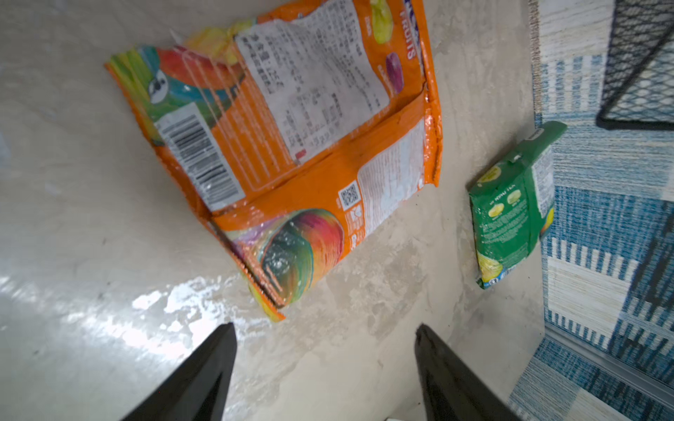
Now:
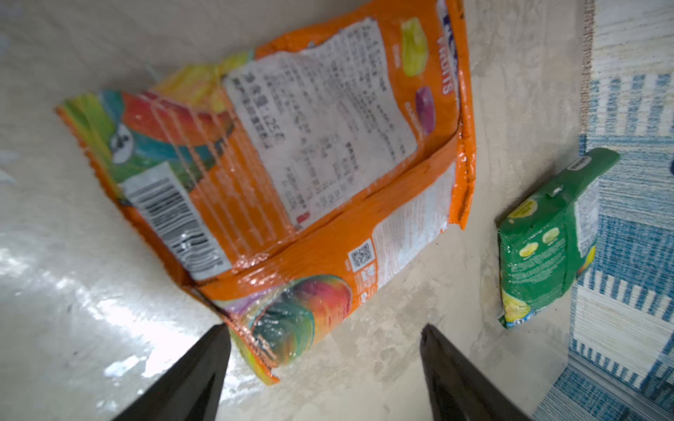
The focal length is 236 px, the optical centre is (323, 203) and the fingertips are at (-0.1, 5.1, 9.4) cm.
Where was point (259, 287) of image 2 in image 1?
[267, 216]
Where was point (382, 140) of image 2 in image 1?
[361, 94]
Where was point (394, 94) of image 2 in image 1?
[368, 58]
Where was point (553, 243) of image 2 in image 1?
[517, 204]
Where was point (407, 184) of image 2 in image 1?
[383, 133]
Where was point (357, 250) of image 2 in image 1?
[345, 190]
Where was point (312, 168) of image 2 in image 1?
[306, 112]
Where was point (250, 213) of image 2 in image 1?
[259, 148]
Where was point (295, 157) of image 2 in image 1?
[292, 102]
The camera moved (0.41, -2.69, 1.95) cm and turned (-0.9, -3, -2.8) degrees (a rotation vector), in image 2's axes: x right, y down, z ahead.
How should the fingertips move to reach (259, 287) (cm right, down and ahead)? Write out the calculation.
Same point in image 1: (267, 216)
Lens distortion: small
Without the rotation = (267, 216) rotated by (0.9, 3, 2.8) degrees = (279, 210)
Parallax in y = 210 - 287 = -77 px
Pixels from centre = 210 - 203 = 7 px
Depth = (focal length * move down - pixels from centre * move ahead) / parallax = (236 * (-2.69) - 7 * 1.95) / (-77) = (-634.84 - 13.65) / (-77) = -648.49 / (-77) = 8.4 cm
Right of the camera: about -2.3 cm
Down from the camera: about 2.8 cm
From the fingertips = (right, down, depth) - fingertips = (-2.3, 2.8, 8.4) - (-0.1, 5.1, 9.4) = (-2.2, -2.3, -1.0) cm
If I closed now, would that point be between the fingertips? no
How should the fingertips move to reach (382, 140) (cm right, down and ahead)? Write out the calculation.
Same point in image 1: (361, 94)
Lens distortion: small, but non-square pixels can throw off triangulation
Depth by eye: about 9.1 cm
Right of the camera = (x - centre x) * depth / focal length = (382 - 323) * 9.1 / 236 = 2.3 cm
Down from the camera = (y - centre y) * depth / focal length = (140 - 203) * 9.1 / 236 = -2.4 cm
From the fingertips = (right, down, depth) - fingertips = (2.3, -2.4, 9.1) - (-0.1, 5.1, 9.4) = (2.4, -7.5, -0.3) cm
If I closed now, would that point be between the fingertips? no
